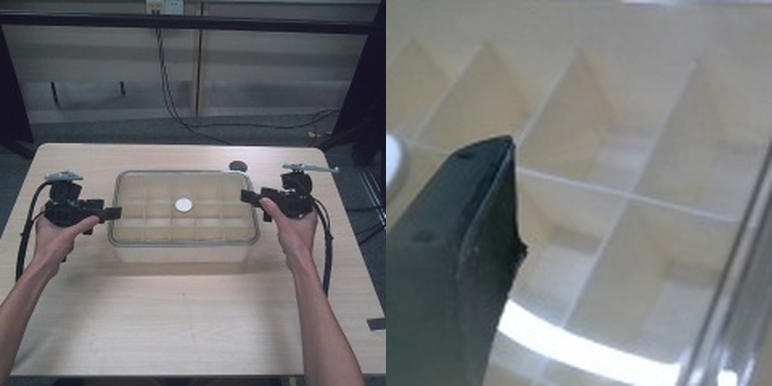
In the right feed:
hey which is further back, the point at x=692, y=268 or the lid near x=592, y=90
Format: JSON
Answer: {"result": "lid near x=592, y=90"}
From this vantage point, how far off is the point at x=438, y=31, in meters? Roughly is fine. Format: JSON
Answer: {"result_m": 0.29}
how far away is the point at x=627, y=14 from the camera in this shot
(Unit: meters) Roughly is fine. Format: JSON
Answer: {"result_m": 0.22}
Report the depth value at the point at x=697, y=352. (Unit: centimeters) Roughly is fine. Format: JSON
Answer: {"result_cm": 13}
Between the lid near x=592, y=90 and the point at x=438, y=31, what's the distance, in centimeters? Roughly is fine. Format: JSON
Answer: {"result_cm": 9}
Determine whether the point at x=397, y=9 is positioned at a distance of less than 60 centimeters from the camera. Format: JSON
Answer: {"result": true}
